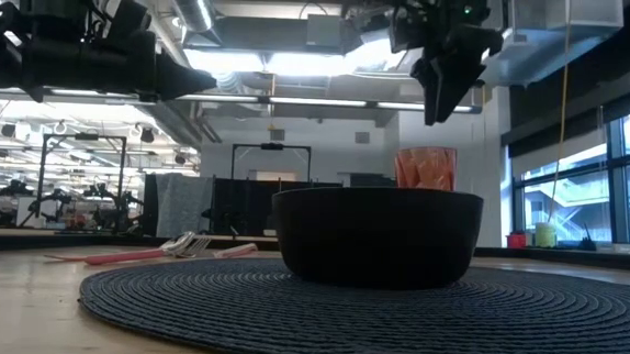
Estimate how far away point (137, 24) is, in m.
0.43
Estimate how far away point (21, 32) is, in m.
0.40
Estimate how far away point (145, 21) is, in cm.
45.4
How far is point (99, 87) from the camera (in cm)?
42.3
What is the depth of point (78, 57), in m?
0.41
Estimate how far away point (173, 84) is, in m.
0.46
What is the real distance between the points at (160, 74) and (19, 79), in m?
0.15
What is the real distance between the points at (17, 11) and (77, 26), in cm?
5.8
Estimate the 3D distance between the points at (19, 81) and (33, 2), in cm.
9.2
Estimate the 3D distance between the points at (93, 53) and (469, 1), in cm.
45.2
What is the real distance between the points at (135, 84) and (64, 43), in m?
0.12
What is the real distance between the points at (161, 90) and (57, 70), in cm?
11.2
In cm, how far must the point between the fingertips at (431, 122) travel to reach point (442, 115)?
3.1
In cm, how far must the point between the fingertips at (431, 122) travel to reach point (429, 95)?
4.9
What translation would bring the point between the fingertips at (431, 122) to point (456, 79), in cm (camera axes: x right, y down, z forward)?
1.3, -4.3, -4.5
